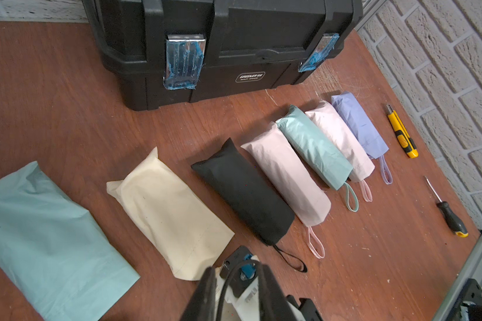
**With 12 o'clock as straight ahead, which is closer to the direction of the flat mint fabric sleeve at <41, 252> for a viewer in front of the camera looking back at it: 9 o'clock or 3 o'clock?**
3 o'clock

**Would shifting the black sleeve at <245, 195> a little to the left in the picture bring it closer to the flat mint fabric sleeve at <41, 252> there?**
yes

